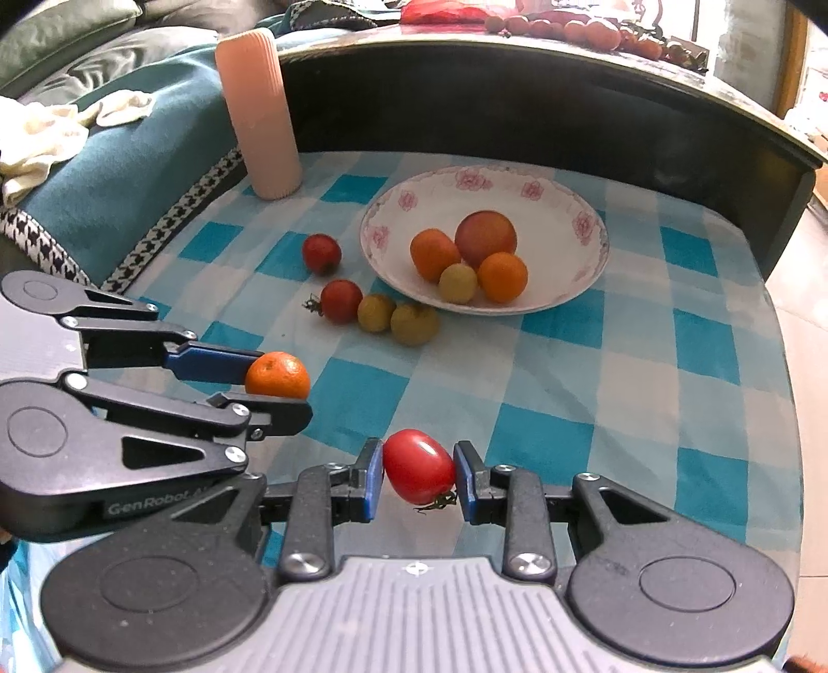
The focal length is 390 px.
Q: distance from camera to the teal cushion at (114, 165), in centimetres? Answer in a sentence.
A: The z-distance from the camera to the teal cushion at (114, 165) is 24.5 cm.
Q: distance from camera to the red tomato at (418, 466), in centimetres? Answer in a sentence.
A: The z-distance from the camera to the red tomato at (418, 466) is 13.1 cm.
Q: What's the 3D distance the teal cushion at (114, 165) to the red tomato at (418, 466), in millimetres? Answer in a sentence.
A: The actual distance between the teal cushion at (114, 165) and the red tomato at (418, 466) is close to 378 mm.
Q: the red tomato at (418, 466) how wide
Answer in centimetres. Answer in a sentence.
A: The real width of the red tomato at (418, 466) is roughly 2.3 cm.
